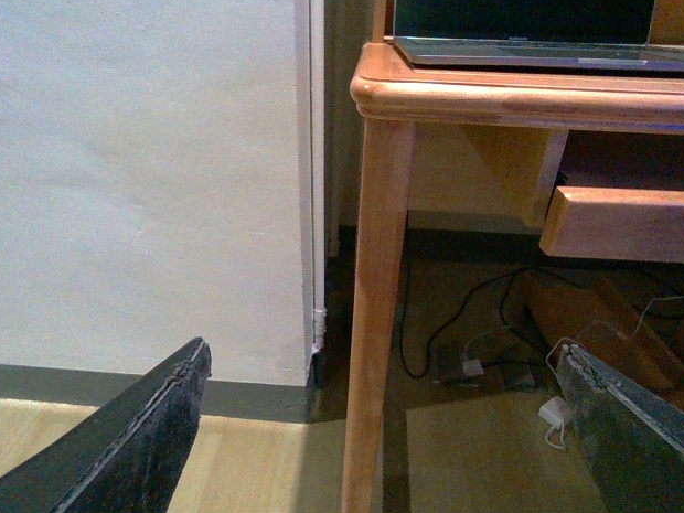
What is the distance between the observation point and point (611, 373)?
0.085 metres

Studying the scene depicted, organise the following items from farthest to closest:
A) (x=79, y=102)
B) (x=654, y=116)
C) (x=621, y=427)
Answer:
(x=79, y=102) > (x=654, y=116) > (x=621, y=427)

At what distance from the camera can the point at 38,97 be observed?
60.6cm

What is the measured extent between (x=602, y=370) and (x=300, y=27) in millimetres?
586

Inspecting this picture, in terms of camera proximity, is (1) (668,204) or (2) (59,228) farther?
(2) (59,228)

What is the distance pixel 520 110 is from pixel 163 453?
290mm

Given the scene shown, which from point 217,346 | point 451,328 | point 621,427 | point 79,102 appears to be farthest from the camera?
point 451,328

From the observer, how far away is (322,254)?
2.692 ft

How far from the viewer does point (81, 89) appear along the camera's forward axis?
598mm

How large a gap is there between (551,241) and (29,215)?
0.755 m

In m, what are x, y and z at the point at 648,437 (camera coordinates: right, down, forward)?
(0.052, 0.031, 0.074)

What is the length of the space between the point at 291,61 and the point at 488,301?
919 millimetres

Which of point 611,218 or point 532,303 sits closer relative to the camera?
point 611,218

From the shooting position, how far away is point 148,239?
0.714m

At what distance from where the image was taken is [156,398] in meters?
0.077

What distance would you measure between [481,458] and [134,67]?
0.887 metres

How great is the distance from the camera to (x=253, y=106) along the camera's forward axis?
1.980ft

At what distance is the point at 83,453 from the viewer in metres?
0.064

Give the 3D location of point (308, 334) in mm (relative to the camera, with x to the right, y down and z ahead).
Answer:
(-66, 153, 857)

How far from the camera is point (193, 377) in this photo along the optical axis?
9.0 centimetres

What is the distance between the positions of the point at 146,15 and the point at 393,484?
0.835 meters

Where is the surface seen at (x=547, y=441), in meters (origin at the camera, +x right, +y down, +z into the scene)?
(0.420, 0.379, 0.882)
